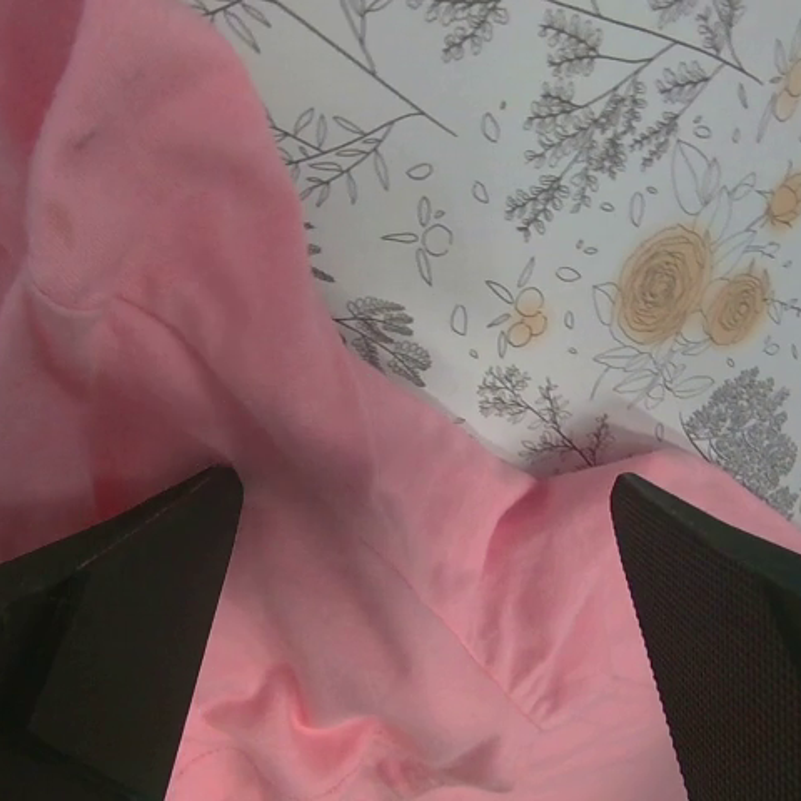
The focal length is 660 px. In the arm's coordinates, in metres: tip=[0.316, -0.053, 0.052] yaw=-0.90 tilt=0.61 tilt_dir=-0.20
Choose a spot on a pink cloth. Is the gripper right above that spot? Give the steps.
Pink cloth: pixel (117, 329)
Where the gripper would land: (378, 439)
Error right in the image: about -0.054 m
Error up in the image: about 0.039 m
Image right, in the arm's axes = (cos(yaw), sin(yaw)) = (cos(-0.90), sin(-0.90)) = (0.622, -0.783)
Image up, in the arm's axes = (-sin(yaw), cos(yaw)) = (0.783, 0.622)
Move = error right * image right + error up * image up = -0.054 * (0.622, -0.783) + 0.039 * (0.783, 0.622) = (-0.003, 0.067) m
Goal = tip + move = (0.316, -0.053) + (-0.003, 0.067) = (0.313, 0.014) m
Distance to move = sqrt((-0.003)^2 + 0.067^2) = 0.067 m
Lined up (within 0.02 m)? 0.067 >= 0.02, so no
